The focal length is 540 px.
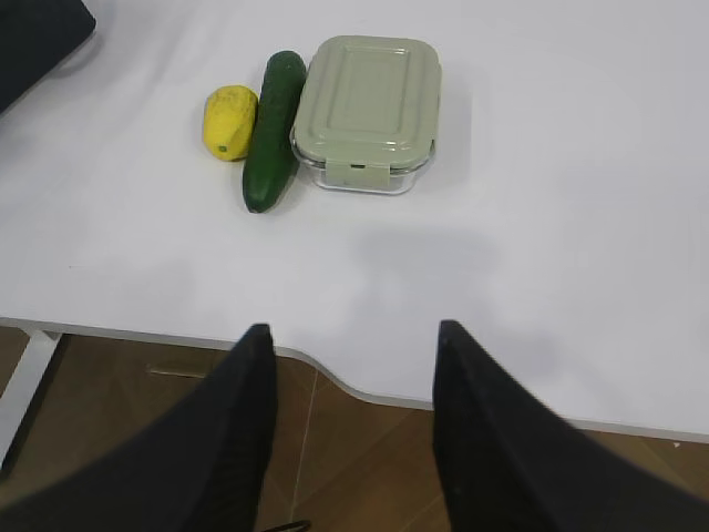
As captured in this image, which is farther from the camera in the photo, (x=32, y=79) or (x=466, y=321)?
(x=32, y=79)

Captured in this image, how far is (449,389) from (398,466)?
39.84 inches

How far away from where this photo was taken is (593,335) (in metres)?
0.362

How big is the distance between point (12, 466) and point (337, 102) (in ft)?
3.332

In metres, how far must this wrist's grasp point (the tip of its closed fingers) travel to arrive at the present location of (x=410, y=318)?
0.254

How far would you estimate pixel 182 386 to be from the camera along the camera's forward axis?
109.4 cm

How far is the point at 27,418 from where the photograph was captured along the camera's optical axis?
104.2 cm

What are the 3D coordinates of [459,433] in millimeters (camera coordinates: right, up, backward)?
(18, -33, -95)

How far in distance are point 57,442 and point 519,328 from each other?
39.68 inches

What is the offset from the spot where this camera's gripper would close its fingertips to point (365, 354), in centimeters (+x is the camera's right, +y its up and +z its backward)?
(0.7, -4.6, -23.7)

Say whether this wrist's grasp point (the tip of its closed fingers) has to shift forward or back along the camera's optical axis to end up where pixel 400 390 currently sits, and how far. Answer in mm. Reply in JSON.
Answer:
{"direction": "forward", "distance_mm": 223}

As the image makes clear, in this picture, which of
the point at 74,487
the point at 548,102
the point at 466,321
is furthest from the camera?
the point at 548,102

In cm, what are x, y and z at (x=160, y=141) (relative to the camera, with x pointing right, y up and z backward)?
(-16.8, 8.9, -46.7)

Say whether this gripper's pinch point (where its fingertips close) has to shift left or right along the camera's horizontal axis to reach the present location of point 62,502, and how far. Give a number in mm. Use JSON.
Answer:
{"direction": "left", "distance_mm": 31}

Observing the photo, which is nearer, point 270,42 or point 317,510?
point 270,42

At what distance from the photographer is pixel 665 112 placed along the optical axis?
474 mm

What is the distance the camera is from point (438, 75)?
0.427m

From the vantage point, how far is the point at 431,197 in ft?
1.403

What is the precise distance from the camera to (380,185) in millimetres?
403

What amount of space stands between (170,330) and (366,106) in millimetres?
211

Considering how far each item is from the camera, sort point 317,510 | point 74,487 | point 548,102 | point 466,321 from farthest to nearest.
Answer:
point 317,510
point 548,102
point 466,321
point 74,487

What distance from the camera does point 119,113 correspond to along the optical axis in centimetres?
48.7

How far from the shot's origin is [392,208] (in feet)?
1.385

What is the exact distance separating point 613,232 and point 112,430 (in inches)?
39.00

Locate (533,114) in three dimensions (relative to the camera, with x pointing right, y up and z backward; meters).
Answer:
(0.154, 0.114, -0.476)

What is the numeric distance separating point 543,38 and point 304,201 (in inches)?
11.73
